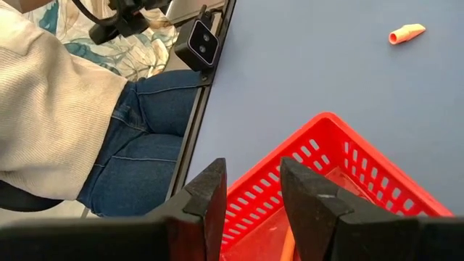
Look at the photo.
Question: From where this photo was taken, how far away is the red basket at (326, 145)?
Answer: Around 16.1 centimetres.

Question: Side offset from my fingertips to the red basket?
Answer: 5.5 centimetres to the right.

